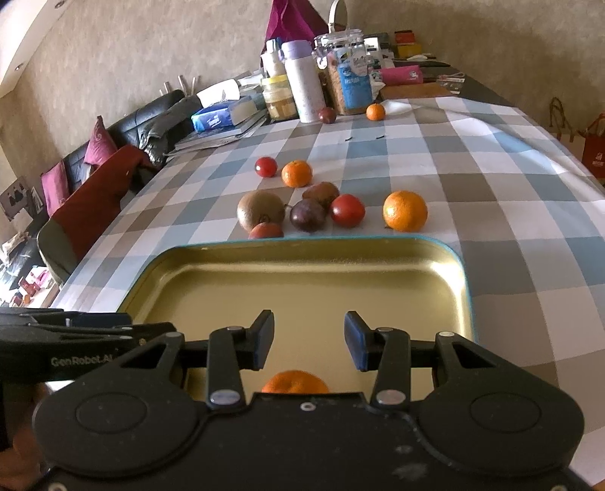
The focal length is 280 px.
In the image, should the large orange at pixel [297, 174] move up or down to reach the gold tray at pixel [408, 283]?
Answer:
Down
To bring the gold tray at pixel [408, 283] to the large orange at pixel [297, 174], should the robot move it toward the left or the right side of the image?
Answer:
Left
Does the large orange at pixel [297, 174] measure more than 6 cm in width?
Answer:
Nope
